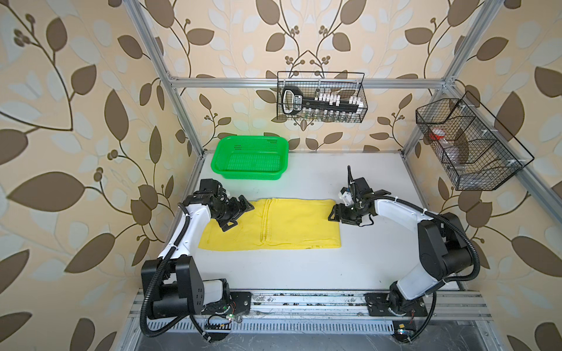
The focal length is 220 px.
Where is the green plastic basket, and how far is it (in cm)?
(236, 157), 120.5 cm
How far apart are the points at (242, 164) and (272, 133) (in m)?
0.234
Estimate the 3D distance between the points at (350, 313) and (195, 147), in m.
1.076
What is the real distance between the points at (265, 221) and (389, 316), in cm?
56.7
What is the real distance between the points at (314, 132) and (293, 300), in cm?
78.9
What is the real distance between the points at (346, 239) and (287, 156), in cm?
47.6
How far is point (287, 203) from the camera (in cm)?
97.6
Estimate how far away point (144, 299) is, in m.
0.368
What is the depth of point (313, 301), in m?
0.766
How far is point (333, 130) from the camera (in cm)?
115.8
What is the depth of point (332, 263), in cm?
88.3
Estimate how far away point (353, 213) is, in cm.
79.6
